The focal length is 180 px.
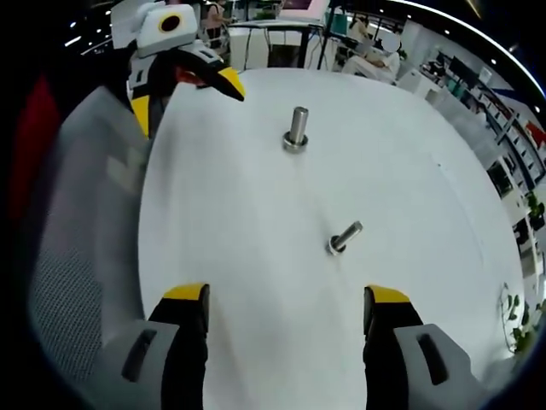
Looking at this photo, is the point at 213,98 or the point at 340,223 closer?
the point at 340,223

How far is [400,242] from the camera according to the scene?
0.20m

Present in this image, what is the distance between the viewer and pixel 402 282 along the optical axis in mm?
171

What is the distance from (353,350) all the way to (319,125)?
33.9cm

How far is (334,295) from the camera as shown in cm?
16.4

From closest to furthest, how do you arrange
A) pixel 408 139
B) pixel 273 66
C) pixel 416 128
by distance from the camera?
pixel 408 139 → pixel 416 128 → pixel 273 66

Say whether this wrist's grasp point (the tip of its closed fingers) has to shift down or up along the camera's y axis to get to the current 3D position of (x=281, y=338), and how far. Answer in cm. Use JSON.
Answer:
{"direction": "down", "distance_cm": 6.1}

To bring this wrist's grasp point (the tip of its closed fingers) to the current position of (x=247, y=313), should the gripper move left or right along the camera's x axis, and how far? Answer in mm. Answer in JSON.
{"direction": "left", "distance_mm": 34}

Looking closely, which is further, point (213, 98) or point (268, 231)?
point (213, 98)

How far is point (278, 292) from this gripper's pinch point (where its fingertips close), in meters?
0.04

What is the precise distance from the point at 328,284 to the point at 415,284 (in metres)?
0.13

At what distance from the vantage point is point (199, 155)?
0.790 ft

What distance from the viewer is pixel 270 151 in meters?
0.25

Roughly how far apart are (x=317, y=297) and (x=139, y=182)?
1.016 ft

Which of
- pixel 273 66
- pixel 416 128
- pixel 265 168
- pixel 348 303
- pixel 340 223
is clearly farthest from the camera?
pixel 273 66

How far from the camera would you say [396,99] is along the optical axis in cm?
46.4

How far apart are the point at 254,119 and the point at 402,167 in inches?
11.10

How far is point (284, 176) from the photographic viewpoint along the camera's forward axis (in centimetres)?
23.1

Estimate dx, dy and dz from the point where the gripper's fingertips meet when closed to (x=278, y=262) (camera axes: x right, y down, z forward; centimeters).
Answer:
(-0.5, -0.8, 5.2)

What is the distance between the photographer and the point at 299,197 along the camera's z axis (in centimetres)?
21.7

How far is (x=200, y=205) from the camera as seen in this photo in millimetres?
202

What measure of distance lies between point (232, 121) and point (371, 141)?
0.26 meters

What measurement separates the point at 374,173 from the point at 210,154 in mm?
250

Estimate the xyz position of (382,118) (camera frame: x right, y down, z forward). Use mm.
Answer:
(256, -225, 355)

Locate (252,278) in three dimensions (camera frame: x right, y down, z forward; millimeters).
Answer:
(-26, 68, 167)

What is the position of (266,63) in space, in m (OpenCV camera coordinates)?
(-0.134, -1.527, 1.450)

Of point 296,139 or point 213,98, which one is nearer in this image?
point 296,139
